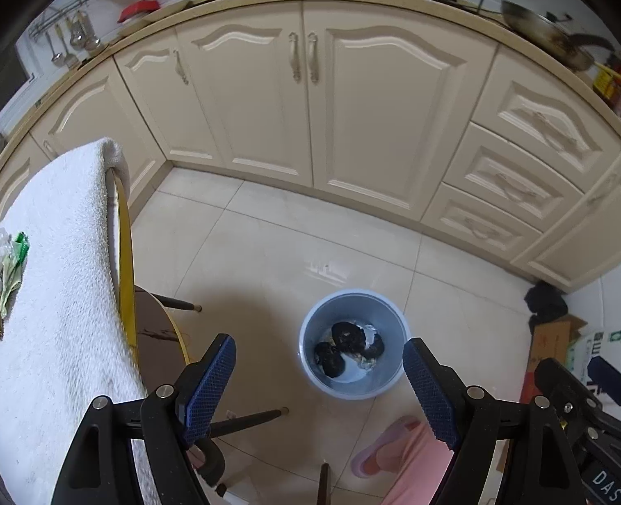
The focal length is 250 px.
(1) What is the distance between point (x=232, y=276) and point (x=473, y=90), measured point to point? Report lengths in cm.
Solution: 84.7 cm
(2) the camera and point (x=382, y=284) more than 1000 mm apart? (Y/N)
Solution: N
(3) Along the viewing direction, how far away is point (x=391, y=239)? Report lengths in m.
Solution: 0.859 m
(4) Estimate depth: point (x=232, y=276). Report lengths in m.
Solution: 0.834 m
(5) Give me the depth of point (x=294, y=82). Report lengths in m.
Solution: 0.517 m
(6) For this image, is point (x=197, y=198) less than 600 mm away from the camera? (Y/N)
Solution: N
